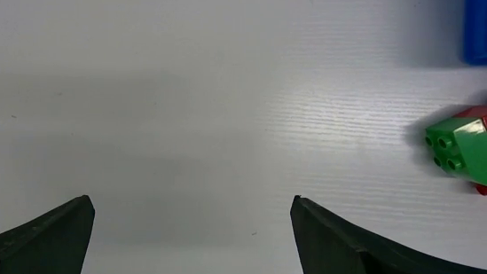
Moving straight along its axis, the tool tip reaches the level of the red-and-green lego located at x=456, y=139 after sixty-nine millimetres.
The red-and-green lego located at x=456, y=139 is positioned to the gripper's right.
